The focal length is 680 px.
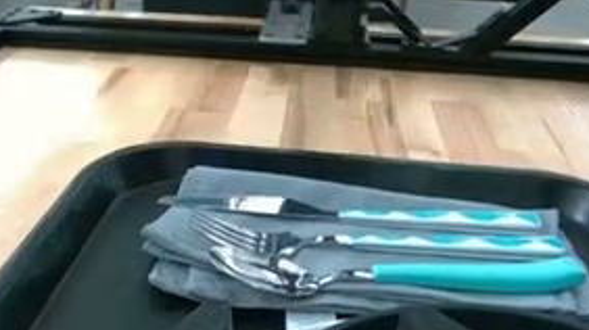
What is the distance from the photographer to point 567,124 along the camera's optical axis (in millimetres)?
631

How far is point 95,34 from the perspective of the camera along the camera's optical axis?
2.452 ft

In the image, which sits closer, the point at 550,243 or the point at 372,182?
the point at 550,243

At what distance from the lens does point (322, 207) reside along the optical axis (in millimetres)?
428

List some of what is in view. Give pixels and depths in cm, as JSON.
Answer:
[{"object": "cutlery", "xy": [437, 272], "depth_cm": 35.2}, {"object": "napkin", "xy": [579, 301], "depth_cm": 35.4}]

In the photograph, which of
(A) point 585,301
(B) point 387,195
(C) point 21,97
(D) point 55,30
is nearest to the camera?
(A) point 585,301

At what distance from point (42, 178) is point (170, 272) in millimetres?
168

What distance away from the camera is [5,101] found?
600 mm

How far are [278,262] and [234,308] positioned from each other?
1.35 inches

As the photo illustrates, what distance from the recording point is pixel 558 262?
1.189ft

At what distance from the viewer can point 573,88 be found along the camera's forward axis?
717 mm

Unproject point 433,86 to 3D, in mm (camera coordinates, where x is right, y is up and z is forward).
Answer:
(139, 78, 699)

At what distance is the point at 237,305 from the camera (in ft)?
1.12

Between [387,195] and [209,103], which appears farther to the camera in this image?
[209,103]

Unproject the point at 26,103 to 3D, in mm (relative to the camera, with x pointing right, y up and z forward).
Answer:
(-241, 55, 598)

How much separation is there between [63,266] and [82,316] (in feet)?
0.14

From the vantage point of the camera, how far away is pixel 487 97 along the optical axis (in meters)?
0.68

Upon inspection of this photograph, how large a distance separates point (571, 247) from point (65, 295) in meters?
0.28
